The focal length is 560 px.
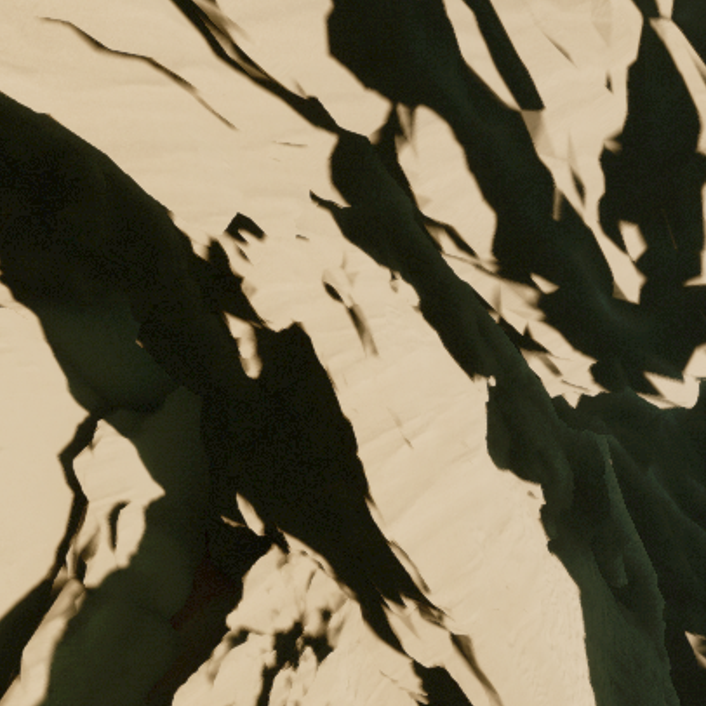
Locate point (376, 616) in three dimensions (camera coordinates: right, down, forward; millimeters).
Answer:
(713, 7025, 14873)

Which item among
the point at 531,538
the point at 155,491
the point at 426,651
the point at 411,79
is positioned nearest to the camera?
the point at 411,79

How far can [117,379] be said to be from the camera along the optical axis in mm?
19994

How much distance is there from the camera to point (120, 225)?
15109 millimetres

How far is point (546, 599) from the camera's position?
671 inches

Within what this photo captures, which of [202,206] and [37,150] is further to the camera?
[37,150]

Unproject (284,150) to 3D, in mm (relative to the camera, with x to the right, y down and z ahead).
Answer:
(-1232, -3862, 10871)

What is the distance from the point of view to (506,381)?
1844cm

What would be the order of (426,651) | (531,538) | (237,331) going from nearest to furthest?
(237,331) < (426,651) < (531,538)

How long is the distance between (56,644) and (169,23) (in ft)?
43.3

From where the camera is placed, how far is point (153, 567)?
1613 centimetres

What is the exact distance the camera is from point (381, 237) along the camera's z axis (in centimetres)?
1427

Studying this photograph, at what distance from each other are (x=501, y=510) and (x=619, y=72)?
1134cm

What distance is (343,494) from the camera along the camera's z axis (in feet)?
46.5

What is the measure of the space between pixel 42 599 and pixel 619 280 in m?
15.8

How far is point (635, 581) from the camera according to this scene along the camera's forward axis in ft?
88.6

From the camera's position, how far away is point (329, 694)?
1306 centimetres

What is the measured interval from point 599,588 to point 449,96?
19270 mm

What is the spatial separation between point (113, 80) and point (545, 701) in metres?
17.3

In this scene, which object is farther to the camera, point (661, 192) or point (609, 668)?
point (609, 668)

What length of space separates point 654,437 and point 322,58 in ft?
50.9

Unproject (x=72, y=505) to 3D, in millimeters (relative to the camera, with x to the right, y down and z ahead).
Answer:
(-7822, 4331, 17030)

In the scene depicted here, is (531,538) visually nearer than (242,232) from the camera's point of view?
No
